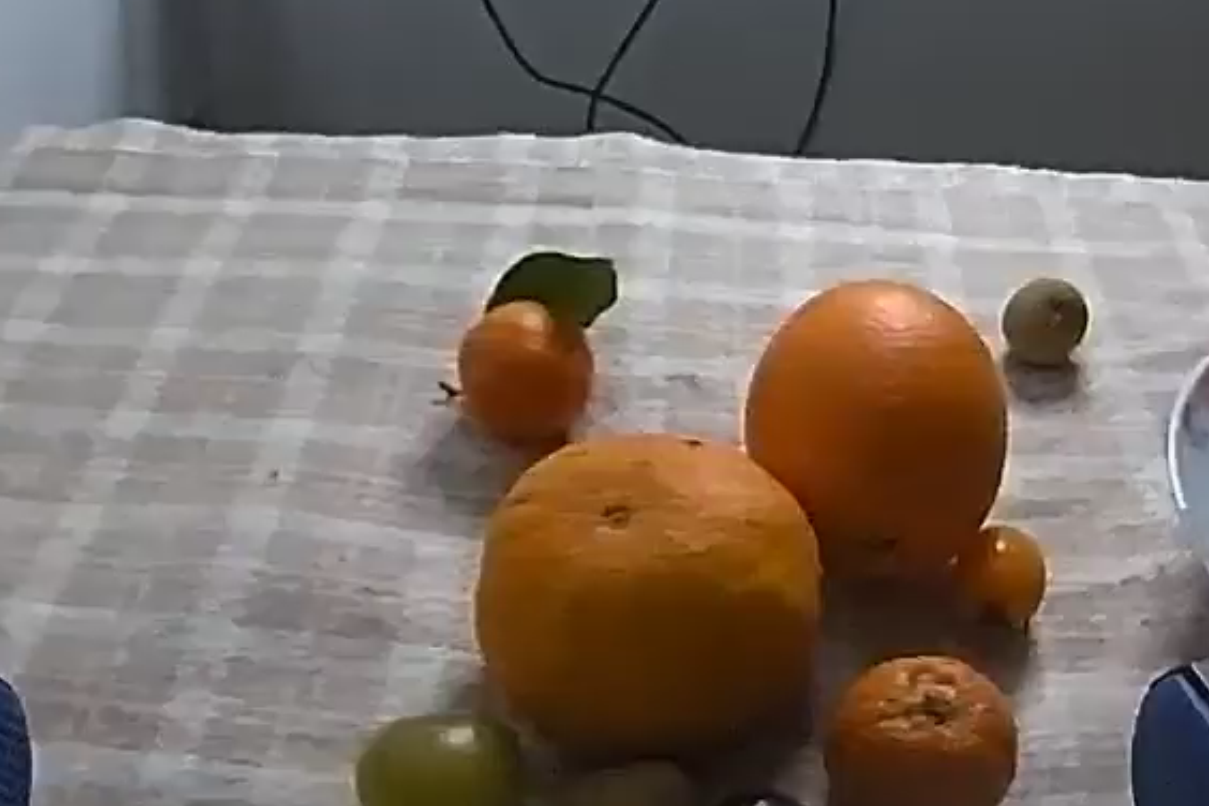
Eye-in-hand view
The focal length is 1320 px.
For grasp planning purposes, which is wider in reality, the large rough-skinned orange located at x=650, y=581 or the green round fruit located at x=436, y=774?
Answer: large rough-skinned orange
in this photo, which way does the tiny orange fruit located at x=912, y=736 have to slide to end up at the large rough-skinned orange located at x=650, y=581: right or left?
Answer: left
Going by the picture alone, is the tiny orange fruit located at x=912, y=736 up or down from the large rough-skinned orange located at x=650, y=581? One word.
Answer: down
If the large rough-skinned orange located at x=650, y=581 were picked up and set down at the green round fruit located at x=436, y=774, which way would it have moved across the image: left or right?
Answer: left
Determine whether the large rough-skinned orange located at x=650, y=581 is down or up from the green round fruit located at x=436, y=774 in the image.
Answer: up
